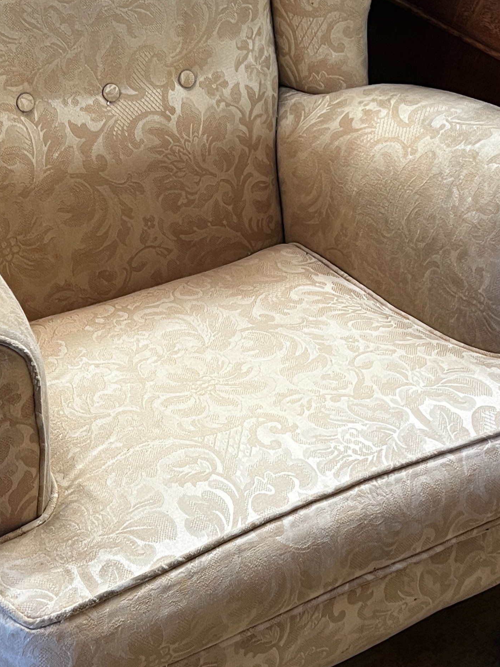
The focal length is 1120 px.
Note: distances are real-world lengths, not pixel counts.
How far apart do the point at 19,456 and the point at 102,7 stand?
55 cm

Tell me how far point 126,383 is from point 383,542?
290 millimetres

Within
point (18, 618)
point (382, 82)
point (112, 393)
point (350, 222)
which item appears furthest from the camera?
point (382, 82)

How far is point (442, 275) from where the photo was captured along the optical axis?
1.21m

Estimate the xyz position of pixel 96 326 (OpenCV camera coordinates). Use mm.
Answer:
(-166, -9, 1216)

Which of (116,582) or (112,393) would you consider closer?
(116,582)

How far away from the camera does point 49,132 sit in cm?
121

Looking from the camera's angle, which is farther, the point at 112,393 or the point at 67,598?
the point at 112,393

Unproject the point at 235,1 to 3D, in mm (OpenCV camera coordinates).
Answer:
(-17, -390, 1294)

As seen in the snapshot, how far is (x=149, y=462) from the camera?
99cm

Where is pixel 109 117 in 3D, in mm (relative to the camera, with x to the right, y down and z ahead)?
(-158, -242, 1245)

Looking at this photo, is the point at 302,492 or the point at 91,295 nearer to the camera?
the point at 302,492

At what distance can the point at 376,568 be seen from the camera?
103 centimetres

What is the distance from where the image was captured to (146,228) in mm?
1310

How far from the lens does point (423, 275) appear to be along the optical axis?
1224 mm

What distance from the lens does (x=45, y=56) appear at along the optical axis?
3.90ft

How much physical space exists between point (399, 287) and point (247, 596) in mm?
445

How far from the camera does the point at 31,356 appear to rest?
0.88m

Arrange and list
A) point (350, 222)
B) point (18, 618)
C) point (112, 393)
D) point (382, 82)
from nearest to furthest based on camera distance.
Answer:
point (18, 618) < point (112, 393) < point (350, 222) < point (382, 82)

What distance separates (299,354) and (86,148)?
0.34 meters

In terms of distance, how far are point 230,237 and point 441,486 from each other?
48cm

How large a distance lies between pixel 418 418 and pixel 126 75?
1.67 ft

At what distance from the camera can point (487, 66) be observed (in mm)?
1400
